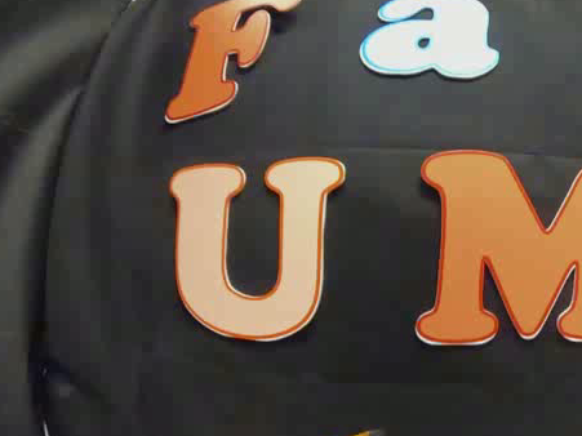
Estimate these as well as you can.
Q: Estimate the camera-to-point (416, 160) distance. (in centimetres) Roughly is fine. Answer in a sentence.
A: Point (416, 160) sits about 57 centimetres away.
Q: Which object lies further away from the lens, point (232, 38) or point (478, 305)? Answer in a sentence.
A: Point (232, 38), it's more distant.
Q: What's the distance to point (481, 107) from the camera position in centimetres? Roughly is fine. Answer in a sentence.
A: I'd say 55 centimetres.
